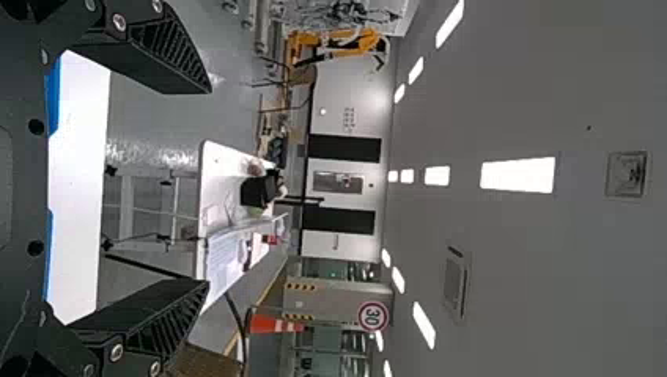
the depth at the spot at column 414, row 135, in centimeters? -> About 685.5 centimeters
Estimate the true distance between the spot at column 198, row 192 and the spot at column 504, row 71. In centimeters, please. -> About 328.9 centimeters
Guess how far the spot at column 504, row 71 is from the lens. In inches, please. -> About 131.6 inches
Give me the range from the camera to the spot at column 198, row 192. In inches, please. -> About 43.7 inches
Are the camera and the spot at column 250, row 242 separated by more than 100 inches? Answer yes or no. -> No
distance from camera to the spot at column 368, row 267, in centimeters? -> About 939.1 centimeters
